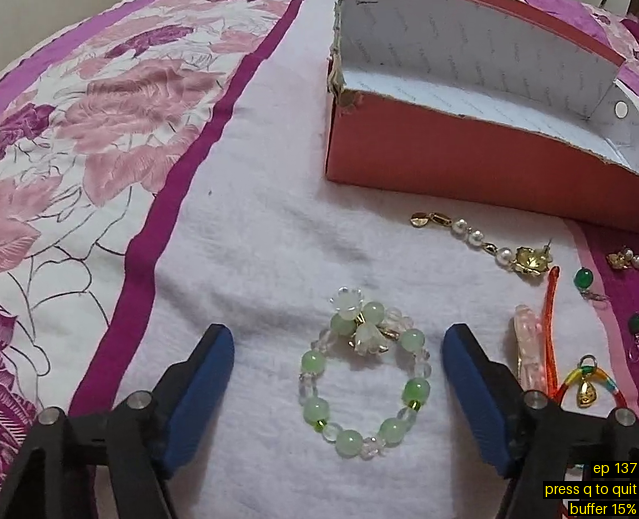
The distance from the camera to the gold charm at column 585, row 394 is 9.5 cm.
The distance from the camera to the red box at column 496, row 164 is 12.7 cm.
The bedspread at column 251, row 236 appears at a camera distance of 13.0 cm.
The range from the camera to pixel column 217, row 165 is 15.5 cm.
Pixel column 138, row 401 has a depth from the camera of 7.1 cm.
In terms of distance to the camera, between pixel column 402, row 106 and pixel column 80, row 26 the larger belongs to pixel column 80, row 26.
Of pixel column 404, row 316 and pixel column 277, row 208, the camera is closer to pixel column 404, row 316.
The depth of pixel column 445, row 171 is 13.5 cm.
